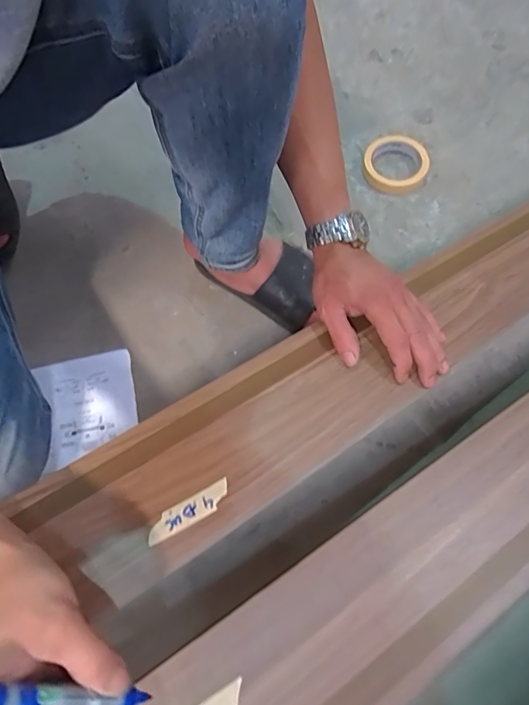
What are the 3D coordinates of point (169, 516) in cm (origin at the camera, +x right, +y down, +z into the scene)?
(-8.1, 14.1, 36.8)

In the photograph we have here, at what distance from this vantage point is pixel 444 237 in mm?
674

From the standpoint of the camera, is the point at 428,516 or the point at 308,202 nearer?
the point at 428,516

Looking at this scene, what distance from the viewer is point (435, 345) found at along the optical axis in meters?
0.430

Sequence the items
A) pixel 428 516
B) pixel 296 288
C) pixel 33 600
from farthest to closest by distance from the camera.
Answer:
pixel 296 288 → pixel 428 516 → pixel 33 600

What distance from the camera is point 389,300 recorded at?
0.422 m

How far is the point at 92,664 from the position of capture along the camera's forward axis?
264mm

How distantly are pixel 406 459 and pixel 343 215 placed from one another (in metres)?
0.310

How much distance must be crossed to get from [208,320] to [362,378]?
0.912 ft

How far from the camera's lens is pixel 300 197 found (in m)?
0.449

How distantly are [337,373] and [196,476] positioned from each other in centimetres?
17.2

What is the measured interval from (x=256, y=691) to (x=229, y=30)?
44.5 centimetres

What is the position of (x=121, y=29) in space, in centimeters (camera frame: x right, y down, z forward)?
(-7.8, -17.7, 23.5)

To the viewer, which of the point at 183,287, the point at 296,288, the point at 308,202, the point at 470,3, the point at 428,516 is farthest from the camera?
the point at 470,3

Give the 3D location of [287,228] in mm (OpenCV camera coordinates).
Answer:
(37, -204, 703)

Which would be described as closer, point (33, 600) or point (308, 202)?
point (33, 600)

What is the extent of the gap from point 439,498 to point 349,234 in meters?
0.273

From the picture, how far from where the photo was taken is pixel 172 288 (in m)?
0.655

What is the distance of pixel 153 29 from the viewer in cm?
24.1

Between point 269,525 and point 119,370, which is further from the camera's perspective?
point 119,370

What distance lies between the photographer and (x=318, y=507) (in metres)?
0.527

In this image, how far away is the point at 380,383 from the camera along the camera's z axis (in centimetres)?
43.7

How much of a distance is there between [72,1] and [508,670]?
2.302 ft
